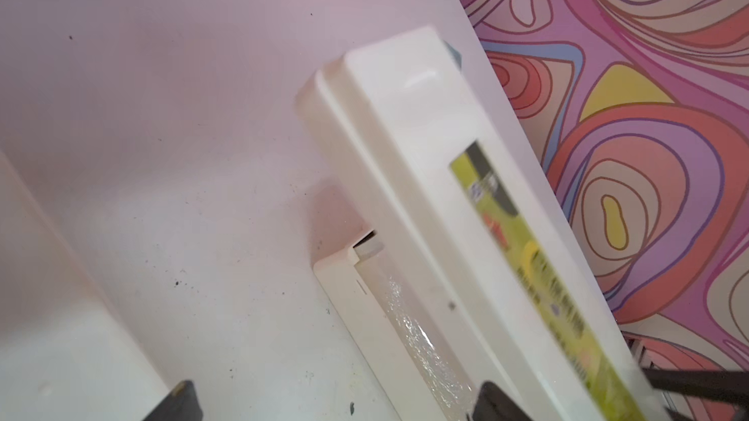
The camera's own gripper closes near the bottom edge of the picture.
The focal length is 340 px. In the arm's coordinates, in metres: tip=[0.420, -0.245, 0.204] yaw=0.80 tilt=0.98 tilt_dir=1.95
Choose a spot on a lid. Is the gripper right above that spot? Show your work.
Lid: pixel (396, 130)
Going straight down, the gripper lands at: (195, 374)
Gap right in the image ≈ 0.022 m
Gap up in the image ≈ 0.086 m
Image right, in the arm's axes = (cos(yaw), sin(yaw)) = (cos(0.80), sin(0.80)) = (0.697, 0.717)
Image up, in the arm's axes = (-sin(yaw), cos(yaw)) = (-0.717, 0.697)
Move = gap right × image right + gap up × image up = 0.022 × (0.697, 0.717) + 0.086 × (-0.717, 0.697) = (-0.046, 0.076) m
Target = tip + move = (0.420, -0.245) + (-0.046, 0.076) = (0.374, -0.169) m
Distance to move = √((-0.046)² + 0.076²) = 0.089 m
Lined up (within 0.02 m)? 0.089 ≥ 0.02, so no
